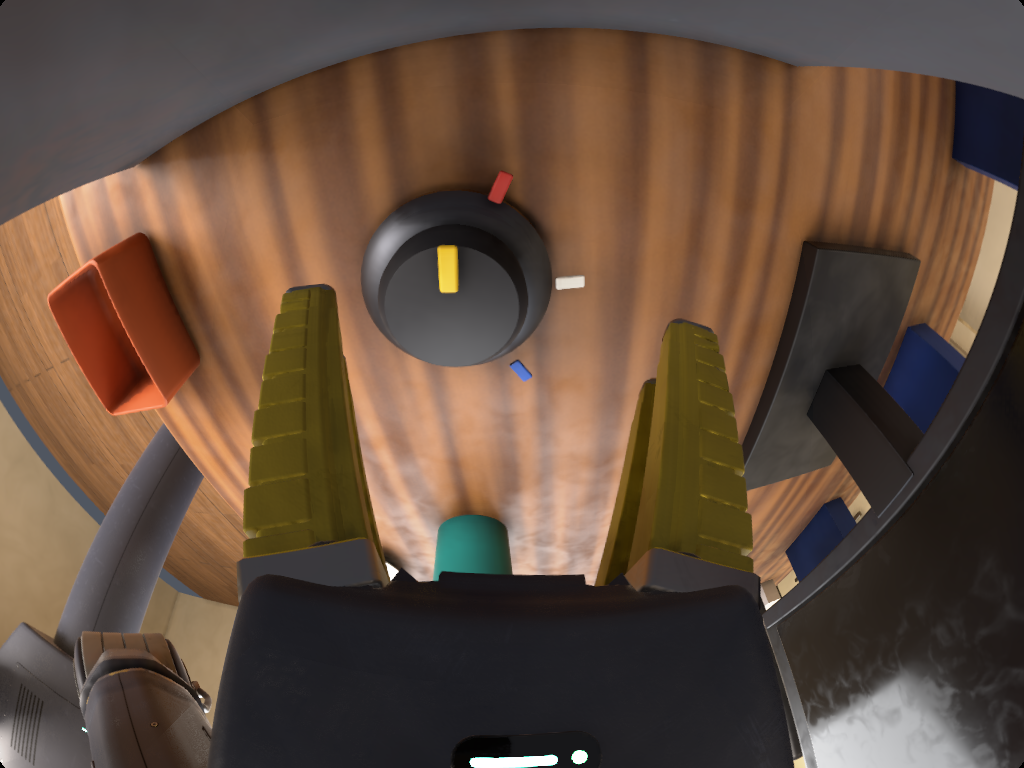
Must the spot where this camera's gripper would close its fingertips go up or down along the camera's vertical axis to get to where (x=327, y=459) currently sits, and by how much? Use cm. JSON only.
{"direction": "down", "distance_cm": 3.0}

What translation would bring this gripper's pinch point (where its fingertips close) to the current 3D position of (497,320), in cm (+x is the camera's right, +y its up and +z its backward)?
(-0.4, 2.0, -6.7)

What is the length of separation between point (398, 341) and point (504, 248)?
0.082 meters

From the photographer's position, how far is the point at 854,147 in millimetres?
174

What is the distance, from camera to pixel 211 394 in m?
0.282

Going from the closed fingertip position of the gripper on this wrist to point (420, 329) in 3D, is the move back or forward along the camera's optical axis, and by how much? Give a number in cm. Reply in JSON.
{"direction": "forward", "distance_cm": 6.5}

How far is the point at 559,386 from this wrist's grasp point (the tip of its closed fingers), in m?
0.161

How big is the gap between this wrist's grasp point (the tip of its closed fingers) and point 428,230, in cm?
9.5

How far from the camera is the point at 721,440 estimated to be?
0.283ft

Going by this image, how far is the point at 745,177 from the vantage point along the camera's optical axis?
0.201 m

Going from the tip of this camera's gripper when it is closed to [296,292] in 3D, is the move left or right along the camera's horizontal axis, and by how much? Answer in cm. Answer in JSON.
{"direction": "left", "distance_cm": 7.0}

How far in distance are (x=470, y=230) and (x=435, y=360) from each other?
80 millimetres

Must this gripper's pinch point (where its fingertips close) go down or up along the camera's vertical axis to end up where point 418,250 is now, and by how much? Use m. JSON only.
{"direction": "up", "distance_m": 0.054}

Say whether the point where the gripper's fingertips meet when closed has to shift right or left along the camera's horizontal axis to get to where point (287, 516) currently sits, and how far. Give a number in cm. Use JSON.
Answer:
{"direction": "left", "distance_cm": 3.6}

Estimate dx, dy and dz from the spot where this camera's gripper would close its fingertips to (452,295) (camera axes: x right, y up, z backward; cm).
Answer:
(-2.8, 3.2, -5.4)

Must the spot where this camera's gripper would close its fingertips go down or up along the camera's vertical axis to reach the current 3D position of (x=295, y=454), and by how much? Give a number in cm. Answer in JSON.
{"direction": "down", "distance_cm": 2.9}

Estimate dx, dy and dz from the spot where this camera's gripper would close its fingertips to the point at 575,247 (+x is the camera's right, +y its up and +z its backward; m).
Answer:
(0.045, 0.072, -0.087)

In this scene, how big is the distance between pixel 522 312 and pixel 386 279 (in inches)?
3.11

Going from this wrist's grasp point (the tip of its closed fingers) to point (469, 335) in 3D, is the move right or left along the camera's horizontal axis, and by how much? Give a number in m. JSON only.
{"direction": "left", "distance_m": 0.020}

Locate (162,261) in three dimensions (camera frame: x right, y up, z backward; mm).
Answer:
(-274, 96, -201)
